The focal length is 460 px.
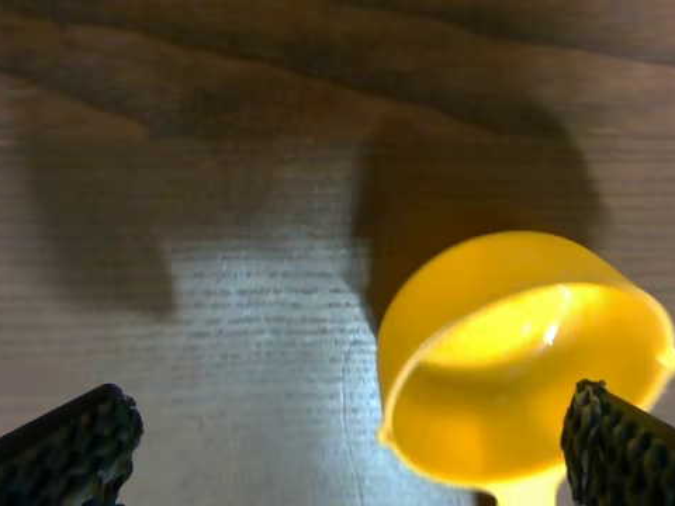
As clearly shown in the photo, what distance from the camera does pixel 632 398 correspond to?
0.347 ft

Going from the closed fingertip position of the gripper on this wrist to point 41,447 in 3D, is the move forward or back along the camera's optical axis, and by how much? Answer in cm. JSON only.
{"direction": "back", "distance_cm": 2.6}

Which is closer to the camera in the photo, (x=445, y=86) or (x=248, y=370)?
(x=445, y=86)

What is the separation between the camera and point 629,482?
0.251 ft

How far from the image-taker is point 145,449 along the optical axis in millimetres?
133

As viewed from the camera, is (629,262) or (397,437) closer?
(397,437)

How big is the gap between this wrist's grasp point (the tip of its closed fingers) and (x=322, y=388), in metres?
0.04

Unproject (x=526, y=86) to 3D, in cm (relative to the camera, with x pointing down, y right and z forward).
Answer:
(-3.8, 4.3, 10.2)

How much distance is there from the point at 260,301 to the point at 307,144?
4.2 centimetres

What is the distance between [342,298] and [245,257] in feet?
0.09

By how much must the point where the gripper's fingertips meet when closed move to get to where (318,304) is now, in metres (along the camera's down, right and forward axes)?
(-0.021, -0.008, 0.024)

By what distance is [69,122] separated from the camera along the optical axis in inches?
3.87

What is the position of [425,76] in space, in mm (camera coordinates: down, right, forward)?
(-39, 19, 100)

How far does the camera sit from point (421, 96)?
10.2 centimetres

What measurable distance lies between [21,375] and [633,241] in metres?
0.17

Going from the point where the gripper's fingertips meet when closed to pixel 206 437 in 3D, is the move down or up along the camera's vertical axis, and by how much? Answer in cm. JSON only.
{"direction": "down", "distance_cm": 2.0}

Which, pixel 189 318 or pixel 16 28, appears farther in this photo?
pixel 189 318

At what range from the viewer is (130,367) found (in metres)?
0.12

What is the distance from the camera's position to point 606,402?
82 mm

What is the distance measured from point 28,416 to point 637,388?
156 mm

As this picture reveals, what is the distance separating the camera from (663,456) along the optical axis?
0.07 meters

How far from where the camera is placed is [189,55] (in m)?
0.10

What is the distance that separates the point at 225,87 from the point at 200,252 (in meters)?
0.04

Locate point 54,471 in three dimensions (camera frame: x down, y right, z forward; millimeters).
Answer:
(34, -43, 71)

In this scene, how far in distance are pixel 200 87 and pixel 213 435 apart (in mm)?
95
